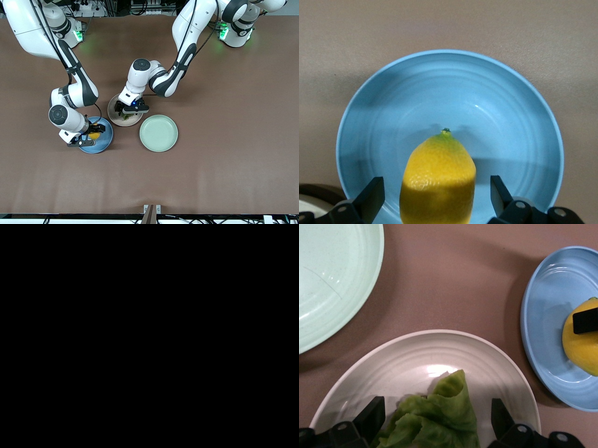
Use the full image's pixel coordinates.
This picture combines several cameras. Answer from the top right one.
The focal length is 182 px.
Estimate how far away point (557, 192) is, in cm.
15.1
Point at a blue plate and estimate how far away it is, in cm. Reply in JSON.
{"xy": [448, 89], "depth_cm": 16.4}
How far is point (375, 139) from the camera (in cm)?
17.4
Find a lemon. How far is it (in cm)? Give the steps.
Pixel: (439, 177)
Edge pixels: (403, 176), (475, 176)
Size in pixels = 475 - 403 = 72 px
True size ≈ 5.4 cm
Depth = focal length · true size / size in pixels = 182 · 5.4 / 72 = 13.7 cm
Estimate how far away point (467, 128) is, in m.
0.171
